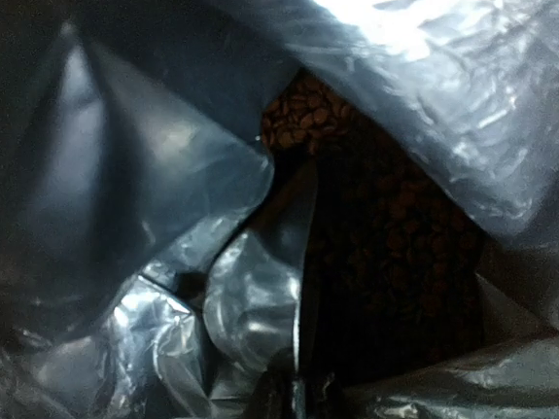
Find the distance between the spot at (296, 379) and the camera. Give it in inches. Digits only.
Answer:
3.2
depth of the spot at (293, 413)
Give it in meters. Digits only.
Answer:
0.069
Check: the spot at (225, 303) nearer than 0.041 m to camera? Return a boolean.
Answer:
false
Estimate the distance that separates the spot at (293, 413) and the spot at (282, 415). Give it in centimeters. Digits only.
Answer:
0.3
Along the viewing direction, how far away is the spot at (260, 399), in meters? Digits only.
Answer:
0.073
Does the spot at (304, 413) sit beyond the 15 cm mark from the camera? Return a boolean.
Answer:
false
